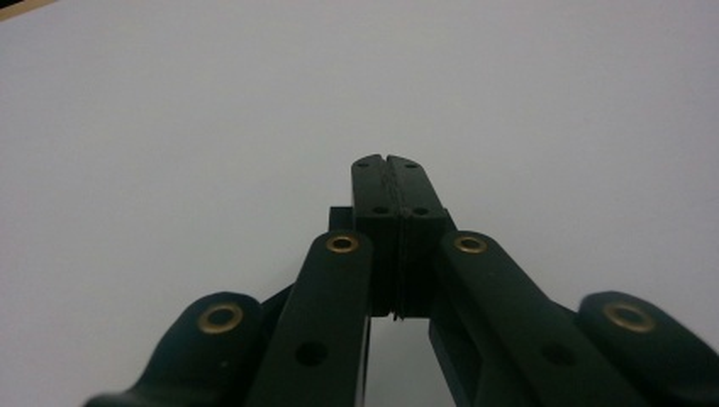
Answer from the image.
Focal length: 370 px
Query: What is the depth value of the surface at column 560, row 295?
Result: 12.3 centimeters
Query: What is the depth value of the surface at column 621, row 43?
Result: 20.0 centimeters
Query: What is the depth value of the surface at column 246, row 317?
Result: 6.0 centimeters
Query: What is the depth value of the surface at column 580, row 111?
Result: 17.3 centimeters
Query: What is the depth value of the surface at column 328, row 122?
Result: 18.7 centimeters
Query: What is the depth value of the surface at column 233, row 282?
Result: 14.0 centimeters
